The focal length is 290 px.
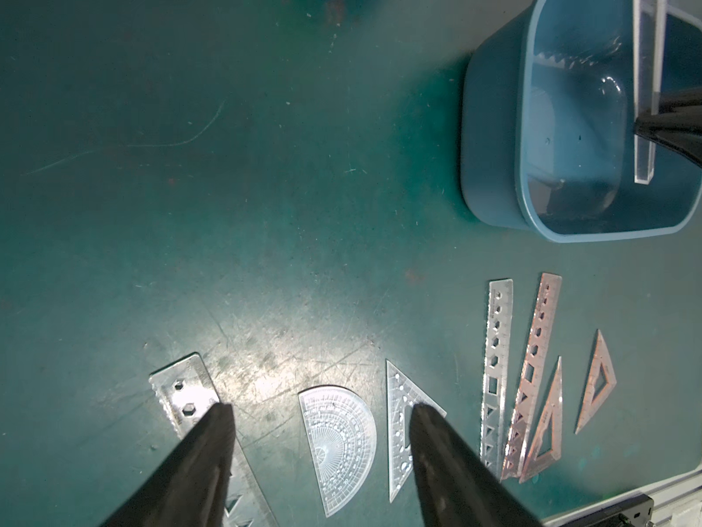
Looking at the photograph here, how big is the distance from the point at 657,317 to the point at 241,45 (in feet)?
1.908

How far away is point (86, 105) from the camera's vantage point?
142 mm

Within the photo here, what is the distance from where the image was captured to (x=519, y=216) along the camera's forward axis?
0.218m

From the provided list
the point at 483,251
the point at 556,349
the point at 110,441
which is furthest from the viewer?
the point at 556,349

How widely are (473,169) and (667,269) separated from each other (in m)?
0.393

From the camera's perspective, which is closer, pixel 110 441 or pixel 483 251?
pixel 110 441

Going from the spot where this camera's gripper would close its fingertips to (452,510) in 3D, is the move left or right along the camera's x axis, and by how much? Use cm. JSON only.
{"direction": "right", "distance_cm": 3.3}

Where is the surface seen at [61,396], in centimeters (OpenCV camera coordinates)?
(-16.4, 7.0, 15.3)

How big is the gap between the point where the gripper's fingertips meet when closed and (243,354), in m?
0.120

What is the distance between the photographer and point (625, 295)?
0.400 meters

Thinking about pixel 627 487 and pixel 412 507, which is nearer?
pixel 412 507

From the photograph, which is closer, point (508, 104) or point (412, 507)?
point (508, 104)

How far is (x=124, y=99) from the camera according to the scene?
0.149 m

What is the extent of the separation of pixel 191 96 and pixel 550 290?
367 mm

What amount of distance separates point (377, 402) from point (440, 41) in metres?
0.277

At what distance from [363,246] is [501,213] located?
0.104 metres

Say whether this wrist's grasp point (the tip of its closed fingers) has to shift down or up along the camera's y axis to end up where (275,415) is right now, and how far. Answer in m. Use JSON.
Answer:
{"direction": "down", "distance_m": 0.055}

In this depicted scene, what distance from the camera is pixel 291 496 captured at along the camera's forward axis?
22.7 cm

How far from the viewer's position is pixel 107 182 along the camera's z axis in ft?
0.493

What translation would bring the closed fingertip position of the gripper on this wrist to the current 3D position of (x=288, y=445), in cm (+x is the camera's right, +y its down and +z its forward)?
(-3.9, 7.9, 12.4)

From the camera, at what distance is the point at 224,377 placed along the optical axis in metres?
0.192

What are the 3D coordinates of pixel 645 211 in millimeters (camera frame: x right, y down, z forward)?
(277, -46, 306)

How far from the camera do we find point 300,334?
0.213m

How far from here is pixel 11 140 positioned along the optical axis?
13.1 centimetres

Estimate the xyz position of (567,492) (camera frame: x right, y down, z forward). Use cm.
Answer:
(26.4, 26.4, 39.7)

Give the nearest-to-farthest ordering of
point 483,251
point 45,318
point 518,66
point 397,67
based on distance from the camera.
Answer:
point 45,318, point 518,66, point 397,67, point 483,251

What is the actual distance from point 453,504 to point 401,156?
20.7 centimetres
